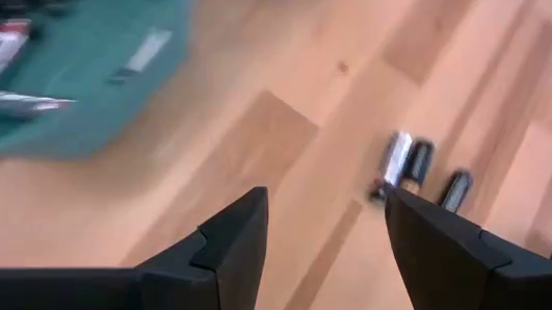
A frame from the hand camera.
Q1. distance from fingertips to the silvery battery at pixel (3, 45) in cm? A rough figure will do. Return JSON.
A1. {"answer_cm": 21}

